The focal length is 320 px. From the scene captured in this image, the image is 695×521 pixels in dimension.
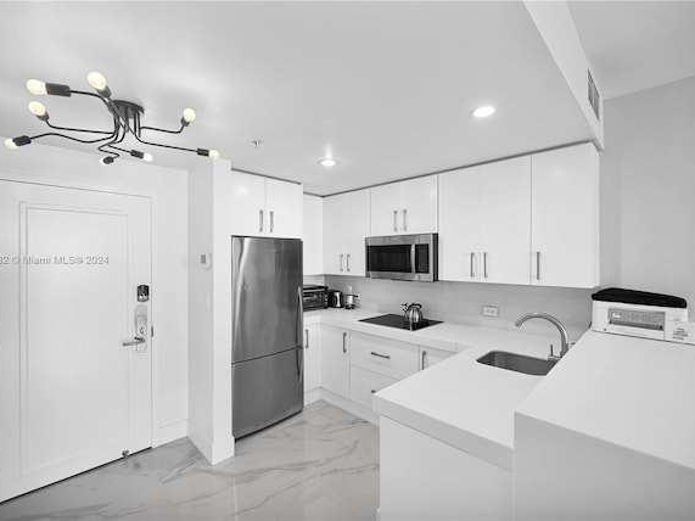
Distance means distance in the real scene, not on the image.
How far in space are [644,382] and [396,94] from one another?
4.68ft

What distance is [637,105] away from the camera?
202 centimetres

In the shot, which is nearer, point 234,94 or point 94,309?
point 234,94

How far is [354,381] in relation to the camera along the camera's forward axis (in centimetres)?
309

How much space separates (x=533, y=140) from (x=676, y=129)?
74cm

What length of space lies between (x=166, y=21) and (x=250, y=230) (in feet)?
6.09

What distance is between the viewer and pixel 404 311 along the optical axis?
3.13m

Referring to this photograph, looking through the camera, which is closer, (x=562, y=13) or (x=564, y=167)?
(x=562, y=13)

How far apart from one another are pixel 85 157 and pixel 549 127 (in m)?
3.07

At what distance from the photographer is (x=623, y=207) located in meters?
2.08

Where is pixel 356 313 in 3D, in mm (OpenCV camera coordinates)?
(95, 596, 3617)

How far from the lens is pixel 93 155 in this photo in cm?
233

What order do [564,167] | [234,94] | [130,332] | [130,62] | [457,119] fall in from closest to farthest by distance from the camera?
1. [130,62]
2. [234,94]
3. [457,119]
4. [564,167]
5. [130,332]

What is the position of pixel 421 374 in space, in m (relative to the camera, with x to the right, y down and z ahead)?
(0.38, 0.58, 1.64)

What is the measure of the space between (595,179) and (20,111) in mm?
3344

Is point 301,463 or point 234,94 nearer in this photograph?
point 234,94

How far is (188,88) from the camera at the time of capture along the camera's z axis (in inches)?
55.2

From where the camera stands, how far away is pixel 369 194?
3.36 metres

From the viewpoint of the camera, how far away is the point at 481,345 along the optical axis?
2268 mm

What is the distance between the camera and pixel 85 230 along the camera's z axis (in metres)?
2.29

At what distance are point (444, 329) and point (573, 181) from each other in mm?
1439

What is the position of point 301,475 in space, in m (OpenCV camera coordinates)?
(-0.33, 1.51, 2.26)

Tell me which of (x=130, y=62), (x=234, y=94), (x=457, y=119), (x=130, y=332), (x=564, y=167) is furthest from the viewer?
(x=130, y=332)
